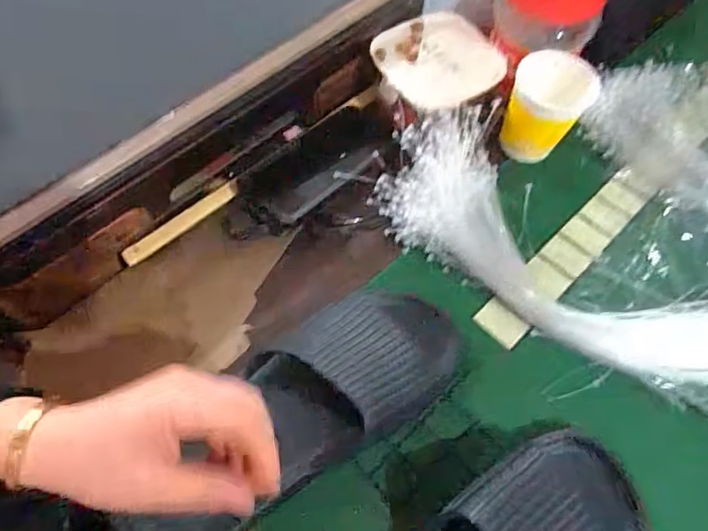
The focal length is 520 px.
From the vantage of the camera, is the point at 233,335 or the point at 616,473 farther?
the point at 233,335

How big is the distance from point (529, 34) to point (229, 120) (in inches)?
11.35

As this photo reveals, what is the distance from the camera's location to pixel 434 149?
0.45m

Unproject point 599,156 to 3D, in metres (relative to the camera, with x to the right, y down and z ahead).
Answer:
(0.242, -0.109, 0.528)

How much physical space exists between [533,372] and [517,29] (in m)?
0.32

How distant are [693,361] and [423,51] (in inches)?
13.93

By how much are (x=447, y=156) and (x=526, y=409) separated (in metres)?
0.21

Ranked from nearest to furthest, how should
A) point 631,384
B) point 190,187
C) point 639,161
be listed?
point 631,384 < point 190,187 < point 639,161

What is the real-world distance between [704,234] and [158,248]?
1.607 ft

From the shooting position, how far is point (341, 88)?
0.54 meters

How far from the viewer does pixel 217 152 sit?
457 mm

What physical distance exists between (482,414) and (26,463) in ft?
0.99

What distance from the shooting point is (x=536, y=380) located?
0.41 m

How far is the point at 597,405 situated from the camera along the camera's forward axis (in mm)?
410

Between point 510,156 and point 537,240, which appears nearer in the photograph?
point 537,240

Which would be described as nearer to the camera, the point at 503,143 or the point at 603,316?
the point at 603,316

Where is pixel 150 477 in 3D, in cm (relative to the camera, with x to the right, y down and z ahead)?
(-10.5, 10.9, 26.3)

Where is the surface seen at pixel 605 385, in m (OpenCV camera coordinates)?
(0.193, 0.092, 0.414)

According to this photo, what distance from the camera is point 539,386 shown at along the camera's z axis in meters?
0.41

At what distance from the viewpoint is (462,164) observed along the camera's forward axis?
45.4cm

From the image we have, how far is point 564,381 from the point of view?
41.6 centimetres

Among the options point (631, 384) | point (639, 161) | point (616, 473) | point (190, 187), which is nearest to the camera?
point (616, 473)

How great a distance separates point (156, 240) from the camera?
0.46m
